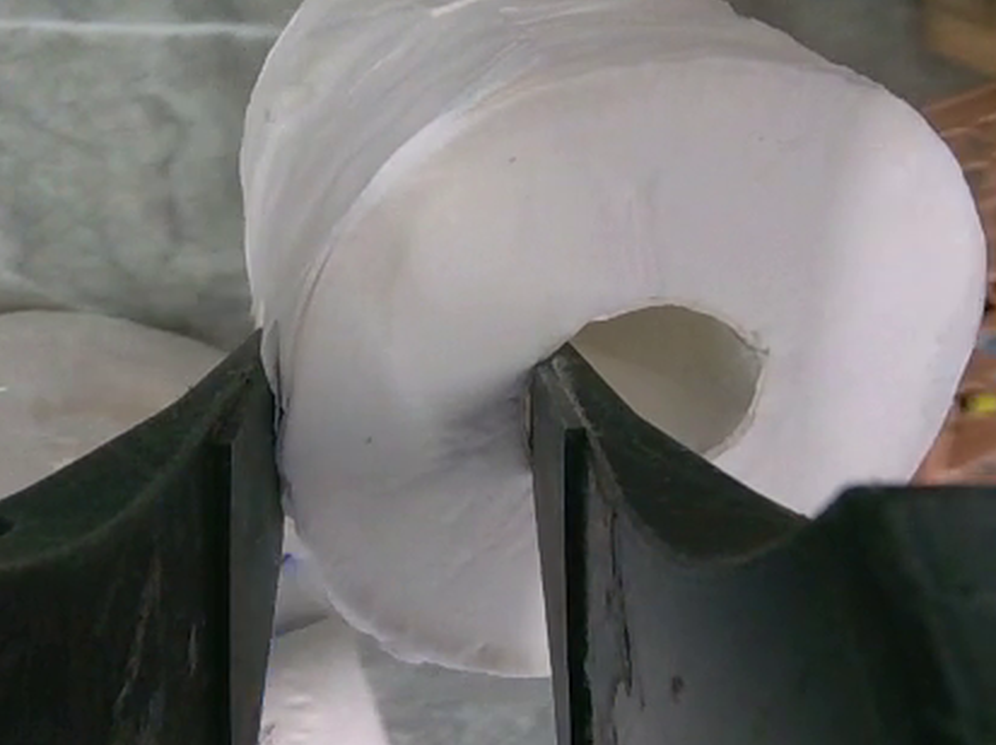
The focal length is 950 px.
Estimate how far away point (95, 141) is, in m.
0.246
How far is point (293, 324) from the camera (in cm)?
12.2
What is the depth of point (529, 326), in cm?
12.6
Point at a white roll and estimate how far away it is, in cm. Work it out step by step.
Location: (522, 136)
Edge pixels: (280, 400), (868, 82)
Size in the image = √((868 - 280)² + (400 - 82)²) = 668 px
Actual size ≈ 8.5 cm
Depth = focal length · actual size / size in the image = 950 · 8.5 / 668 = 12.1 cm
